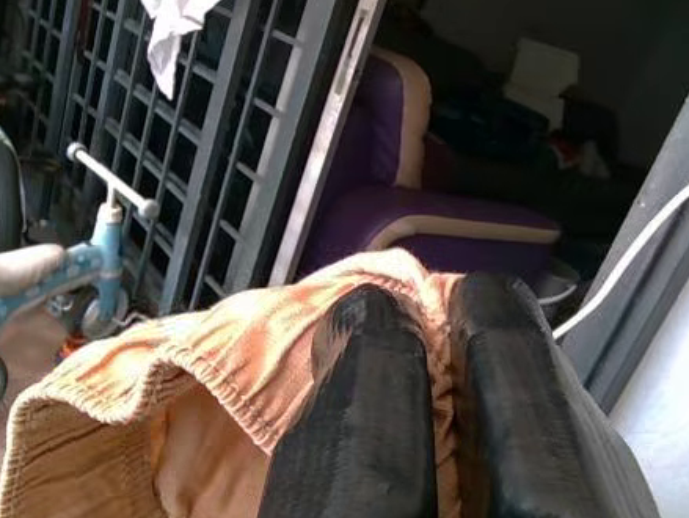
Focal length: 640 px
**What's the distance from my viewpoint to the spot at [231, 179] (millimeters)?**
1357 millimeters

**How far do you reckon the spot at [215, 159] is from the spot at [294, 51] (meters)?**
0.284 meters

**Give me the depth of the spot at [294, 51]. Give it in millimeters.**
1211 millimeters

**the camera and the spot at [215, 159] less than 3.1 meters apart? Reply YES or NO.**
YES

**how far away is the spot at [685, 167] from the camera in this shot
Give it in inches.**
26.3 inches

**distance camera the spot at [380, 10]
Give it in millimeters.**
1229 millimeters

